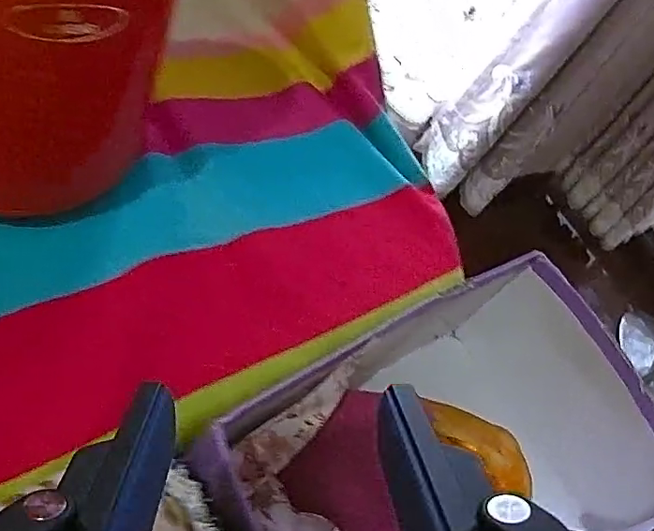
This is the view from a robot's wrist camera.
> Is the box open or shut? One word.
Open
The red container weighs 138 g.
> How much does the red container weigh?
The red container weighs 138 g.
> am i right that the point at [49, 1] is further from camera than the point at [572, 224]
No
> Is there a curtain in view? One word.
Yes
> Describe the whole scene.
A red container stands on a brightly striped cloth, next to a purple-edged box with a white inside that holds a maroon item and a shiny amber one. Pale curtains hang by a bright area in the background, above a dark floor. Two dark gripper fingers reach in from the bottom edge.
